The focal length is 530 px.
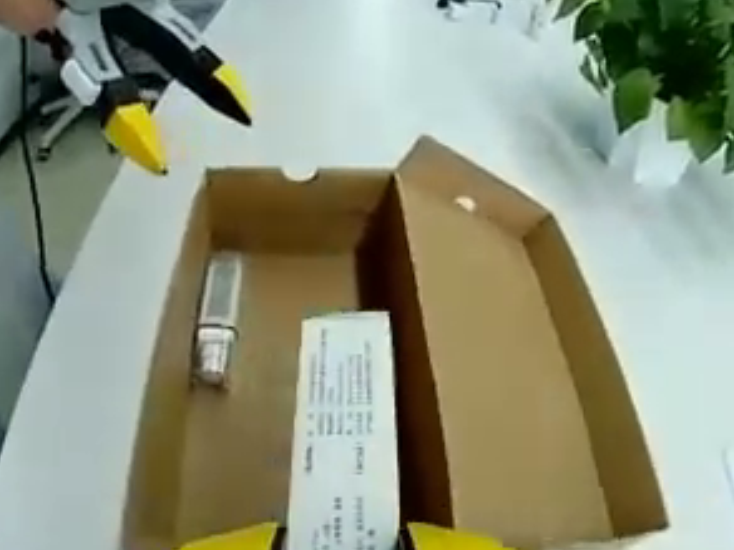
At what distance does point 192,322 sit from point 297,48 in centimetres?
63.2

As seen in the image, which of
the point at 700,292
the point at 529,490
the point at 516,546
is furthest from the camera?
the point at 700,292

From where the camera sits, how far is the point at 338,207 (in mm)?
435

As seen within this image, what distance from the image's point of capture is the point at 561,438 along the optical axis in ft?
1.094

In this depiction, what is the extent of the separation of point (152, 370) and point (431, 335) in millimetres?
159

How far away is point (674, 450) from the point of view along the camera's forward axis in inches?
13.97

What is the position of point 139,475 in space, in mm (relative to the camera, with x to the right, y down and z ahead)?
(-111, 98, 228)

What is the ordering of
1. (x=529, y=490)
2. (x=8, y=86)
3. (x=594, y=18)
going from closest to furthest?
(x=529, y=490)
(x=594, y=18)
(x=8, y=86)

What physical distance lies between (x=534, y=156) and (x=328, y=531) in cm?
61.1

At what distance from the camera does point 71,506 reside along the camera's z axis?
0.929ft

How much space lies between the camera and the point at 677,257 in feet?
1.739

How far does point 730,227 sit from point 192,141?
70.6cm

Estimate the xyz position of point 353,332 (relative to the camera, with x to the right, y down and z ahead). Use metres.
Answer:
(-0.004, 0.017, 0.158)

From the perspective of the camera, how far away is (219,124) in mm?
630

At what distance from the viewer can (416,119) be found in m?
0.677

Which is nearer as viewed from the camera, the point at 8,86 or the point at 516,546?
the point at 516,546

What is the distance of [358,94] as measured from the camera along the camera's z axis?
72.0cm

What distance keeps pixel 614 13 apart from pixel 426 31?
0.541 metres

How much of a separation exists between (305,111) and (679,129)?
46.1 centimetres

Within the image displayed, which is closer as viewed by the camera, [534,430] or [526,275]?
[534,430]

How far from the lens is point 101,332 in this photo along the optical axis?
0.386m

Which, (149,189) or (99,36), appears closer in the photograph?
(99,36)

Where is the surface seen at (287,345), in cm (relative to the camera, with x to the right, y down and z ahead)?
(-6.0, 5.3, 39.5)
